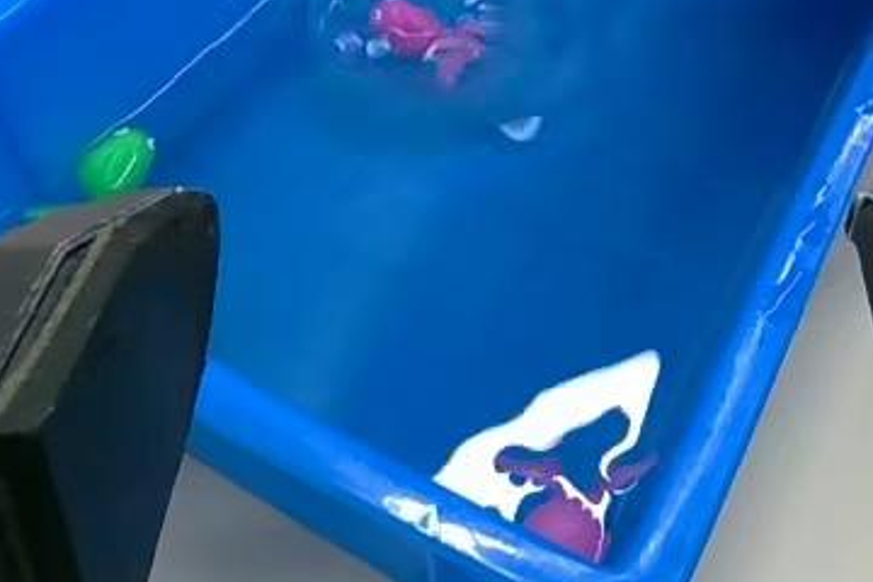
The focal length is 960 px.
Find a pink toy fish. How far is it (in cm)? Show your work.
Pixel: (413, 30)
Opposite edges: (381, 0), (471, 62)
Size in the image = sqrt((471 - 381)**2 + (62 - 0)**2) = 109 px
True size ~ 3.4 cm
Depth = focal length * true size / size in the image = 960 * 3.4 / 109 = 29.9 cm
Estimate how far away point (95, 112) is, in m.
0.24
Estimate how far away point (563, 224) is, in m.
0.26
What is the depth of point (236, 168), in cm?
26.0
